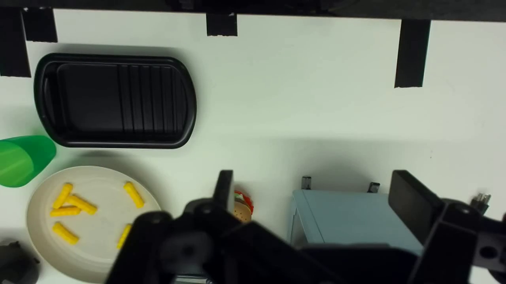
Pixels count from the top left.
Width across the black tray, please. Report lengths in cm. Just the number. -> 15.2
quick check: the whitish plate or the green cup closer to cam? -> green cup
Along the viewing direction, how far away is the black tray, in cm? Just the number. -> 49.5
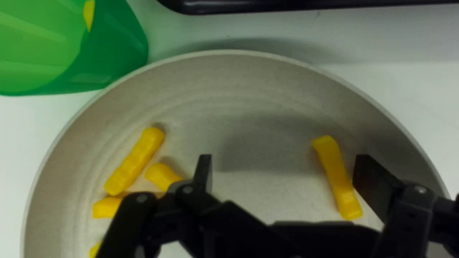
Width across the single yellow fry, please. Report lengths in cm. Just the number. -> 1.2
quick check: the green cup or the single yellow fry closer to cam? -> green cup
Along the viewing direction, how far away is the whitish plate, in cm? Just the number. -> 14.4
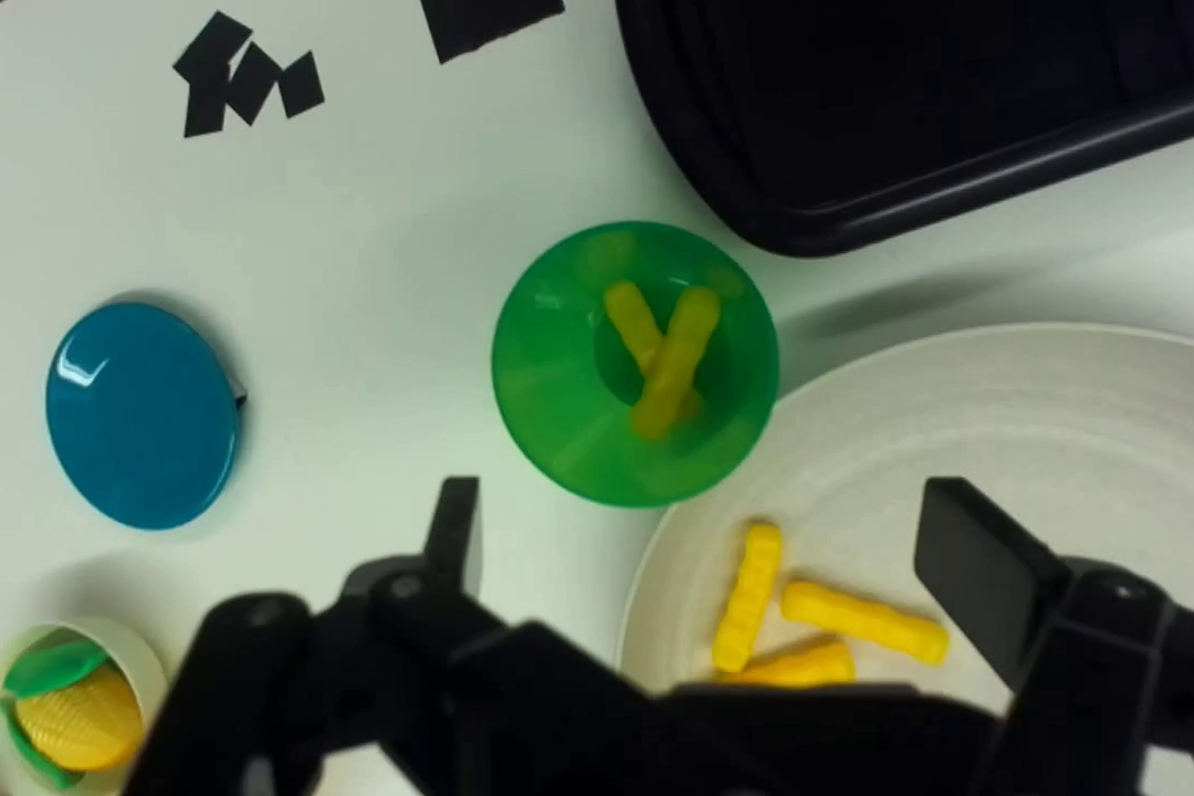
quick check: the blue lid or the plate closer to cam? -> plate
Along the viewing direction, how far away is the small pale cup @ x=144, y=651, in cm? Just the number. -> 35.2
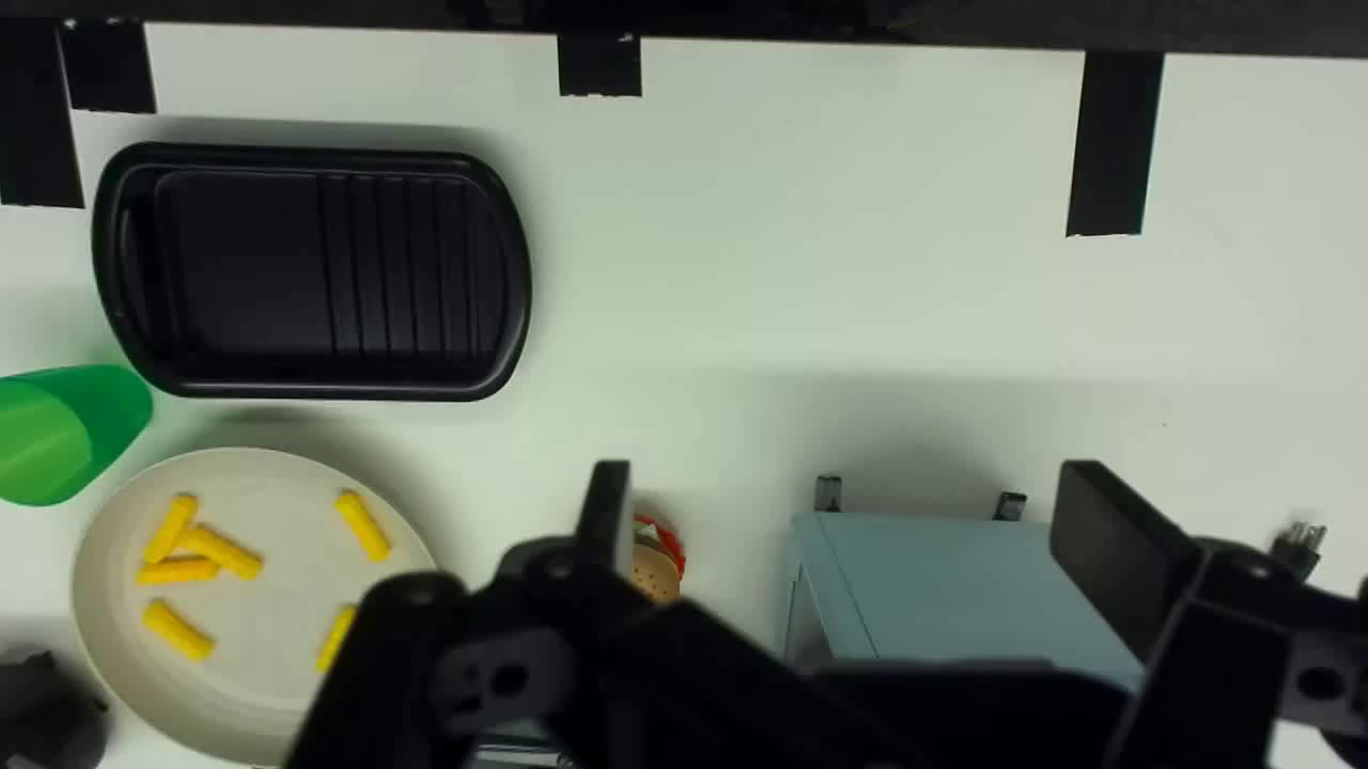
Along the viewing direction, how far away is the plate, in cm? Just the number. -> 54.1
